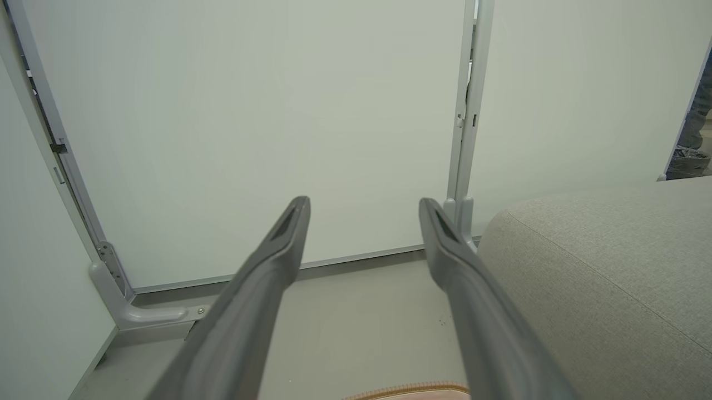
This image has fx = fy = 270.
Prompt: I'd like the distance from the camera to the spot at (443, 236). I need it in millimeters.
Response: About 85 mm.

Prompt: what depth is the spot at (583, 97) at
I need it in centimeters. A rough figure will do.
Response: About 84 cm.

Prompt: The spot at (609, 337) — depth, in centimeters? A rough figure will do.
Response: About 36 cm.

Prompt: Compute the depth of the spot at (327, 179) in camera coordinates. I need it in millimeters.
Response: About 753 mm.

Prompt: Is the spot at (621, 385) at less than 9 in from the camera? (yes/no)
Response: No.

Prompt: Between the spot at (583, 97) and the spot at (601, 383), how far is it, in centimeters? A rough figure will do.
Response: About 84 cm.

